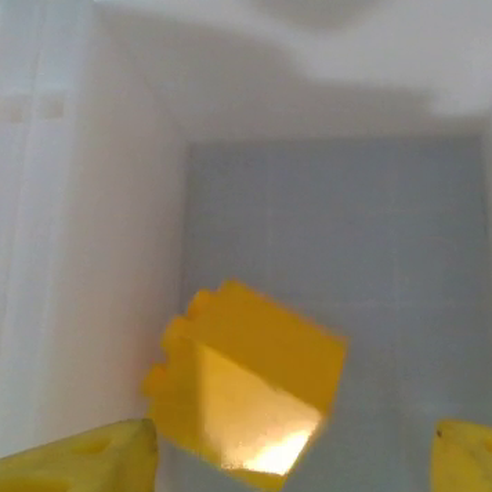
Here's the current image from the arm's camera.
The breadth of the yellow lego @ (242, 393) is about 1.8in.
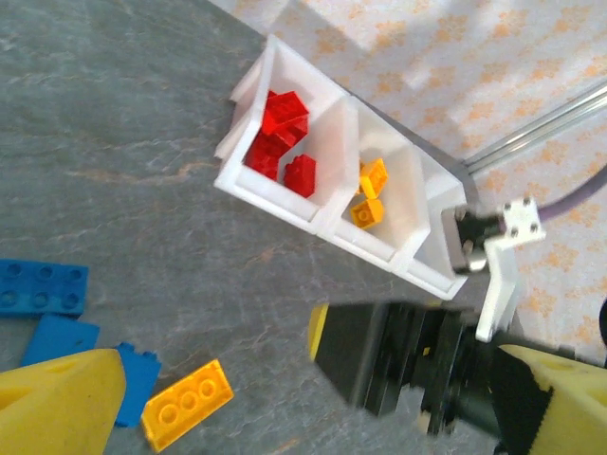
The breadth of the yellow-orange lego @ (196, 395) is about 1.3in.
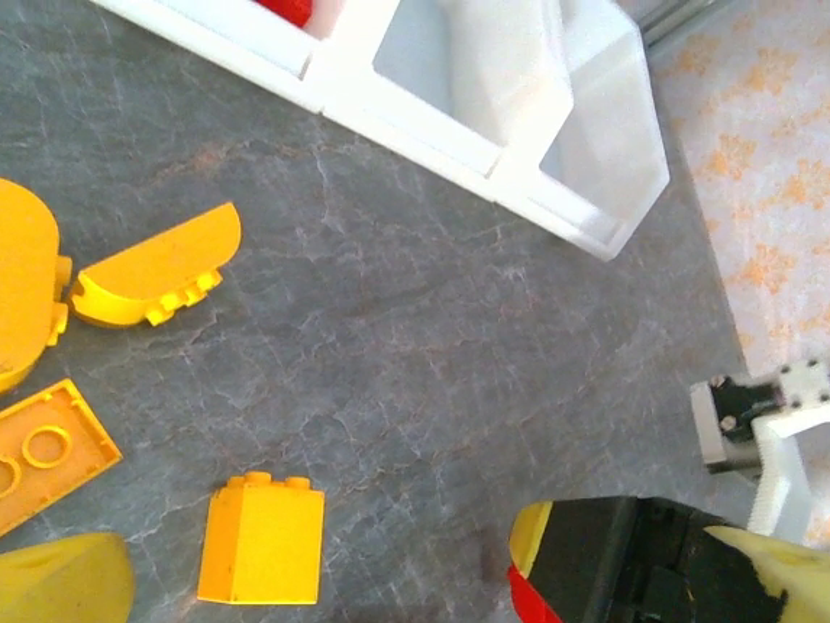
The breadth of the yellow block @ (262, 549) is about 1.7in.
